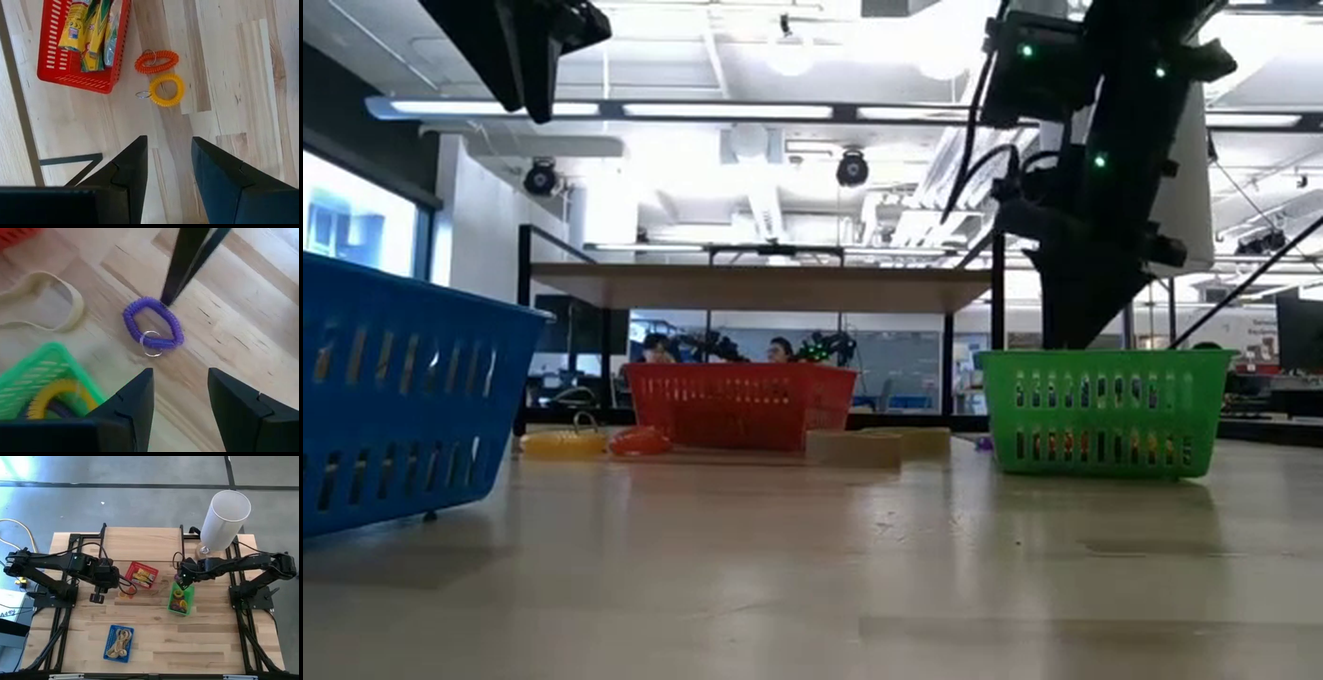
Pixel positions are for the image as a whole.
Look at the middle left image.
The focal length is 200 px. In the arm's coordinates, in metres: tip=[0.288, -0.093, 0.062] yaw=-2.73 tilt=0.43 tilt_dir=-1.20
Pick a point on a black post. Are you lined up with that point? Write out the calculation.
Black post: pixel (188, 259)
Going straight down, the gripper lands at: (176, 366)
Error right in the picture ~ -0.001 m
Error up in the picture ~ 0.053 m
Picture right, in the arm's axes = (cos(yaw), sin(yaw)) = (cos(-2.73), sin(-2.73)) = (-0.916, -0.400)
Picture up, in the arm's axes = (-sin(yaw), cos(yaw)) = (0.400, -0.916)
Move = error right * picture right + error up * picture up = -0.001 * (-0.916, -0.400) + 0.053 * (0.400, -0.916) = (0.022, -0.048) m
Goal = tip + move = (0.288, -0.093) + (0.022, -0.048) = (0.310, -0.141) m
Length of the move = sqrt(0.022**2 + (-0.048)**2) = 0.053 m
Lined up (within 0.02 m)? 0.053 >= 0.02, so no
